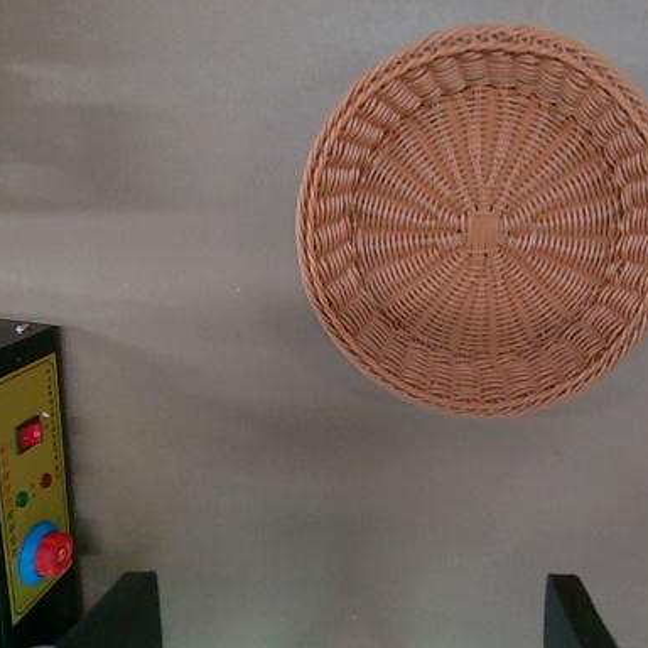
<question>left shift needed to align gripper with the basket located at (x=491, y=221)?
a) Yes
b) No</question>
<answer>b) No</answer>
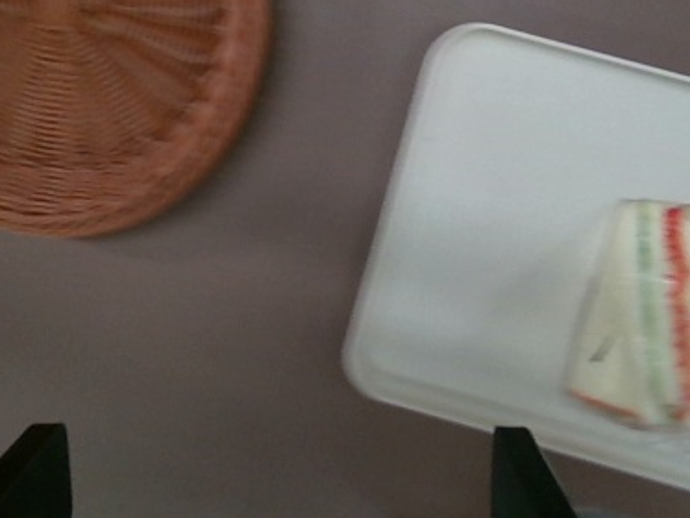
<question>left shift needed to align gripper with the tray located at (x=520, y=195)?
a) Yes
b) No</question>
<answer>b) No</answer>
